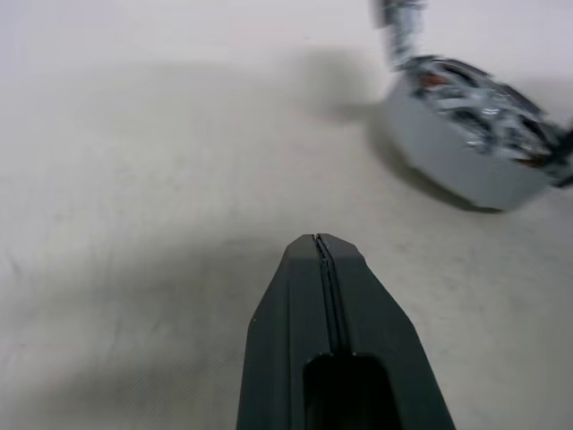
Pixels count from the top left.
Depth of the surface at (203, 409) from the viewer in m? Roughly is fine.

Around 0.09 metres.

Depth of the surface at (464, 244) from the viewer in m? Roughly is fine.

Around 0.14 metres.

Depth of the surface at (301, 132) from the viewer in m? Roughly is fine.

Around 0.19 metres.

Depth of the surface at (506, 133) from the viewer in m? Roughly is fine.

Around 0.16 metres.

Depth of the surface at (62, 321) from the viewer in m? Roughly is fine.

Around 0.11 metres.

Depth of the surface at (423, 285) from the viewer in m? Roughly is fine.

Around 0.13 metres.

